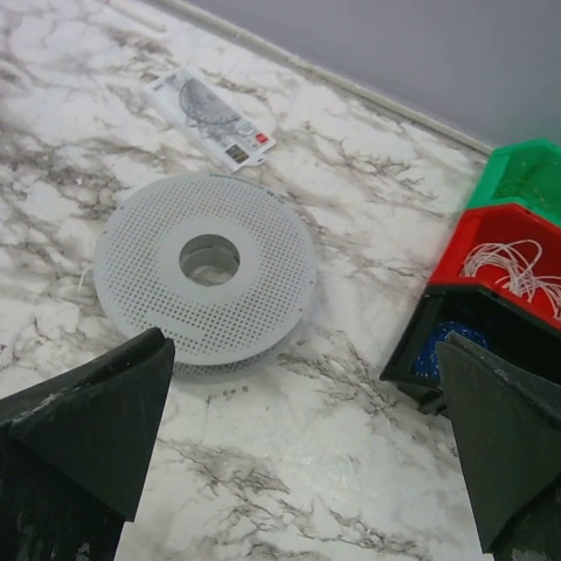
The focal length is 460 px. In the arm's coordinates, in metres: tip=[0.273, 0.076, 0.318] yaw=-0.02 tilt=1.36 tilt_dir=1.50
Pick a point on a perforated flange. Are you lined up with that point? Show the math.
Perforated flange: at (188, 224)
Going straight down, the gripper lands at: (252, 461)
Gap right in the picture ~ -0.076 m
Gap up in the picture ~ 0.202 m
Picture right, in the arm's axes = (cos(yaw), sin(yaw)) = (cos(-0.02), sin(-0.02)) = (1.000, -0.020)
Picture up, in the arm's axes = (-sin(yaw), cos(yaw)) = (0.020, 1.000)
Move = gap right * picture right + gap up * picture up = -0.076 * (1.000, -0.020) + 0.202 * (0.020, 1.000) = (-0.072, 0.204) m
New position = tip + move = (0.273, 0.076) + (-0.072, 0.204) = (0.201, 0.280) m
Distance to move = sqrt((-0.072)**2 + 0.204**2) = 0.216 m
Lined up (within 0.02 m)? 0.216 >= 0.02, so no
